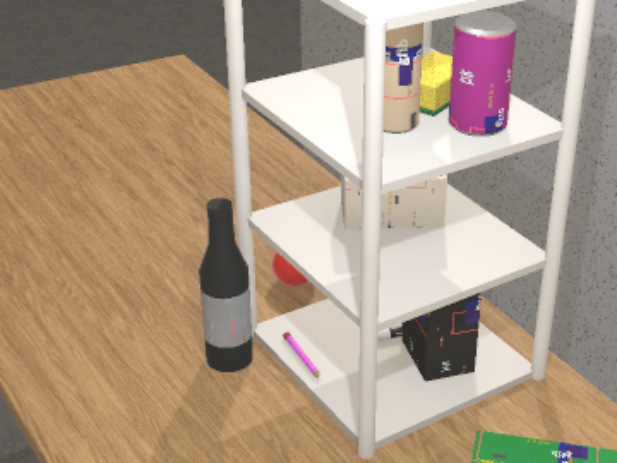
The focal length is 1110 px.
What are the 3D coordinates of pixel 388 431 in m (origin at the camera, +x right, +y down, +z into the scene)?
(0.095, 0.239, 1.317)

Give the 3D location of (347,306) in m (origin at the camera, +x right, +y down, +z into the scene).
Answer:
(0.043, 0.083, 1.240)

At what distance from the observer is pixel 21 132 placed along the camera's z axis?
2.016 meters

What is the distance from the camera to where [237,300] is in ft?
4.542

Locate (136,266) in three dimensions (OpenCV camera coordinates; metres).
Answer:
(-0.247, 0.052, 1.650)

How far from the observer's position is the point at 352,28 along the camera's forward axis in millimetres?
2250

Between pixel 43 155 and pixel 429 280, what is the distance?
2.953 feet

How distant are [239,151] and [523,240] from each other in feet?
1.190

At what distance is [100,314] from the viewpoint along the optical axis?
1.550 metres

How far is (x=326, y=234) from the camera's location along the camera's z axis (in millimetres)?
1371

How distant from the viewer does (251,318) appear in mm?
1429

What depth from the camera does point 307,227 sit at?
4.543 ft

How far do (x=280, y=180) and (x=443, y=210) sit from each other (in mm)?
542

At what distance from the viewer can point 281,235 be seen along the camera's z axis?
136.8 centimetres

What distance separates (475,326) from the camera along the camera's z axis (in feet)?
4.491
